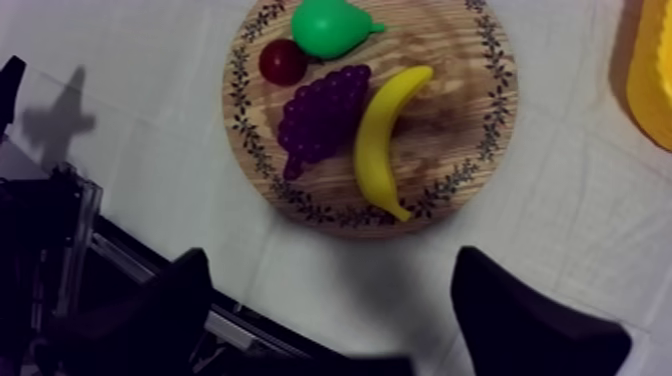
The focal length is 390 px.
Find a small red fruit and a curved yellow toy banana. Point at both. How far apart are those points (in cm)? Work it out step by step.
Small red fruit: pixel (283, 60), depth ~ 36.1 cm
Curved yellow toy banana: pixel (380, 140), depth ~ 35.0 cm
Offset across the image ~ 12.3 cm
Depth offset = 36.1 - 35.0 = 1.1 cm
Total distance = sqrt(offset across the image**2 + depth offset**2) = sqrt(12.3**2 + 1.1**2) = 12.3 cm
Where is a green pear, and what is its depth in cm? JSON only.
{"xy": [330, 25], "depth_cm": 34.2}
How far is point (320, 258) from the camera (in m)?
0.40
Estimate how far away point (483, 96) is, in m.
0.36
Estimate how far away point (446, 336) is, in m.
0.38
